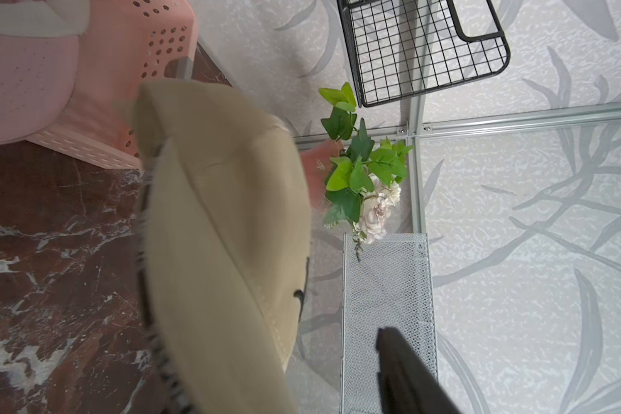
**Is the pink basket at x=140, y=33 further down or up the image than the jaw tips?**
Up.

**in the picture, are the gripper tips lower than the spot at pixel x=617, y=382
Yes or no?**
No.

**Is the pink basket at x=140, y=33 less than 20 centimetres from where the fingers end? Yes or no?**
No.

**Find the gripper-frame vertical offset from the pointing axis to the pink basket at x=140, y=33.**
Up 8.7 centimetres.

